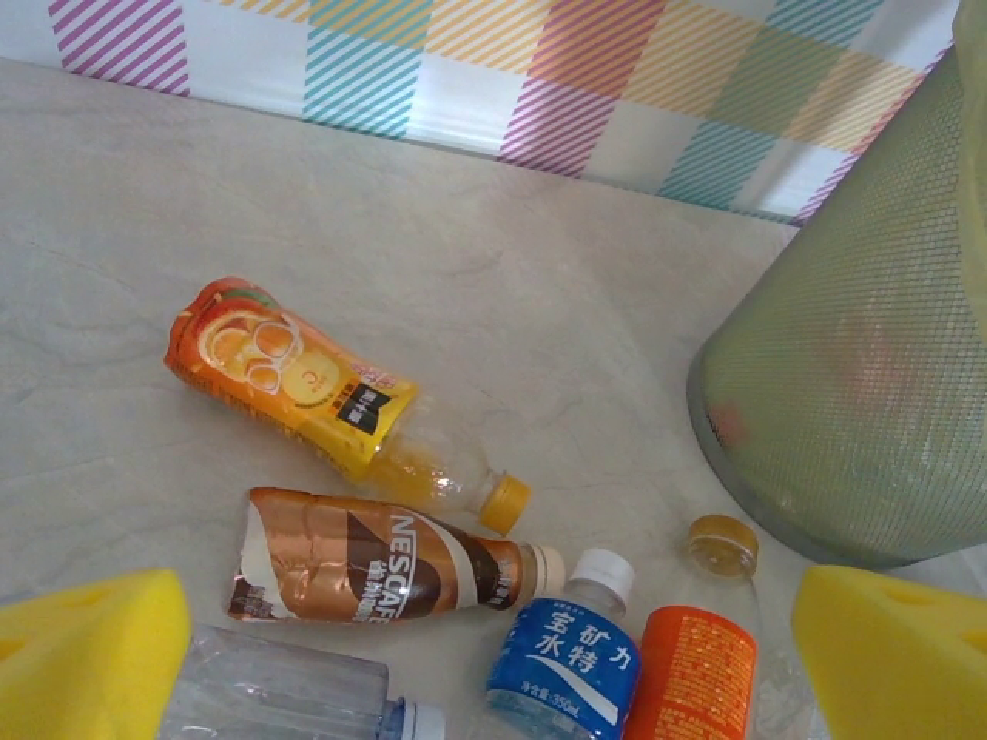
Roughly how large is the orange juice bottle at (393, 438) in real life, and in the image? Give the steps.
Real span ≈ 20.0 cm
Endpoints: (184, 311), (519, 515)
Span in pixels = sqrt((519 - 184)^2 + (515 - 311)^2) = 392 px
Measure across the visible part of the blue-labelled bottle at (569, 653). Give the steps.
Real span ≈ 6.0 cm
Endpoints: (507, 635), (637, 674)
Span in pixels = sqrt((637 - 507)^2 + (674 - 635)^2) = 136 px
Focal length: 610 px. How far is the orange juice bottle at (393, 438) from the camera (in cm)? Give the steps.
Depth = focal length * real span / span in pixels = 610 * 20.0 / 392 = 31.1 cm
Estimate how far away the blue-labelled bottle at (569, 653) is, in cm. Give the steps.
Depth = focal length * real span / span in pixels = 610 * 6.0 / 136 = 26.9 cm
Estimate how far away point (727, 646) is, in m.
0.288
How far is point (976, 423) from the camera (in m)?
0.284
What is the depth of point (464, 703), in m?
0.294
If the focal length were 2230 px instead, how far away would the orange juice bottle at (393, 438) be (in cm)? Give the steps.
Depth = focal length * real span / span in pixels = 2230 * 20.0 / 392 = 113.8 cm
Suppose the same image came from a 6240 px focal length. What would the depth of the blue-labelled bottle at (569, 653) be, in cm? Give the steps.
Depth = focal length * real span / span in pixels = 6240 * 6.0 / 136 = 275.3 cm
